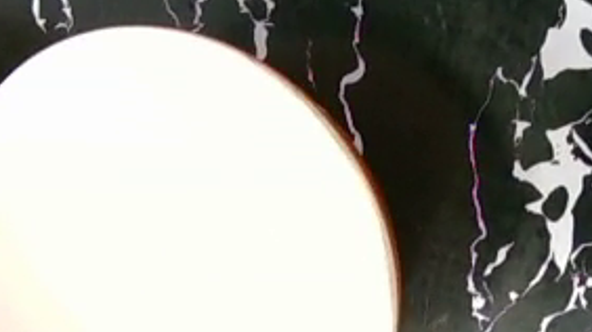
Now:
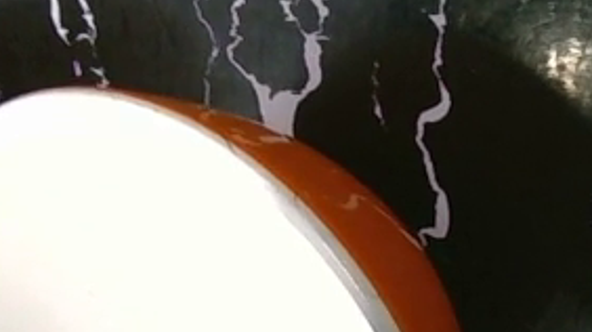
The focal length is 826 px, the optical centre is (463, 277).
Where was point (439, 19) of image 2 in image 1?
[358, 10]
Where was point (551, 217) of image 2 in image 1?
[437, 146]
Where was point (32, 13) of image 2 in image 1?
[12, 7]
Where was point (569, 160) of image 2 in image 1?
[449, 105]
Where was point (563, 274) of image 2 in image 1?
[446, 187]
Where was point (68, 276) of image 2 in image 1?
[70, 193]
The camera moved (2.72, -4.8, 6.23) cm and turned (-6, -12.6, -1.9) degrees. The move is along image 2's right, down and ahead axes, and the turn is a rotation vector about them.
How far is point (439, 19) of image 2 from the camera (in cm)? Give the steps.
Same point in image 1: (358, 10)
Lens distortion: small
With the camera's turn undone = (358, 10) rotated by (6, 12.6, 1.9) degrees = (551, -89)
Parallax in x = 551 - 439 = 112 px
Pixels from centre = 551 - 463 = 88 px
Depth = (focal length × move right - pixels from centre × move ahead) / parallax = (826 × 2.72 - 88 × 6.23) / 112 = (2246.72 - 548.24) / 112 = 1698.48 / 112 = 15.2 cm
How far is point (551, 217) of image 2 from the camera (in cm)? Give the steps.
Same point in image 1: (437, 146)
Lens distortion: small
With the camera's turn undone = (437, 146) rotated by (6, 12.6, 1.9) degrees = (628, 54)
Parallax in y = 54 - 217 = -163 px
Pixels from centre = 54 - 277 = -223 px
Depth = (focal length × move down - pixels from centre × move ahead) / parallax = (826 × (-4.8) - (-223) × 6.23) / (-163) = (-3964.8 - (-1389.29)) / (-163) = -2575.51 / (-163) = 15.8 cm
